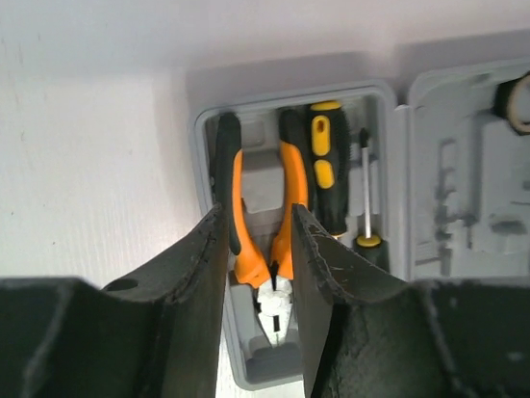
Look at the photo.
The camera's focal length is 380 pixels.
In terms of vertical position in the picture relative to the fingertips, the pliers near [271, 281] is further down.
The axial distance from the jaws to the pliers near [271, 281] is 0.015 meters.
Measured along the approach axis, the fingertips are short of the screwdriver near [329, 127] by 0.071 meters.
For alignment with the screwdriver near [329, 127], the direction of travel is right.
